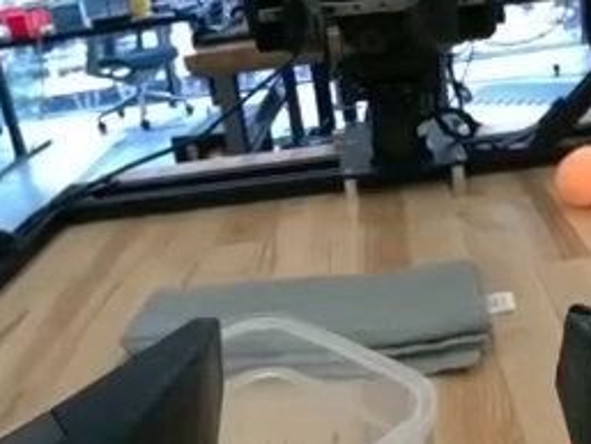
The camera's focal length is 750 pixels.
Query: For this image, determine the depth of pixel x=24, y=42. Give it in m. No need to be exact.
Result: 3.8
Query: How much distance separates the camera from pixel x=164, y=5, in m? No need to be exact.
Result: 4.0
Query: What's the camera's distance to pixel x=421, y=240, in m? No need to be exact.
Result: 0.6
Query: How much extra distance from the camera does pixel x=238, y=93 have compared with pixel x=212, y=187, in m? No need to be exact.
Result: 1.3
Query: distance from pixel x=47, y=129 to pixel x=24, y=42, in m? No need to be exact.
Result: 0.6
Query: In terms of distance to the camera, which is greater: pixel x=47, y=129 or pixel x=396, y=17?
Result: pixel x=47, y=129
Query: Determine the distance from pixel x=238, y=93 to pixel x=421, y=240. Give it in m. No need to be exact.
Result: 1.6
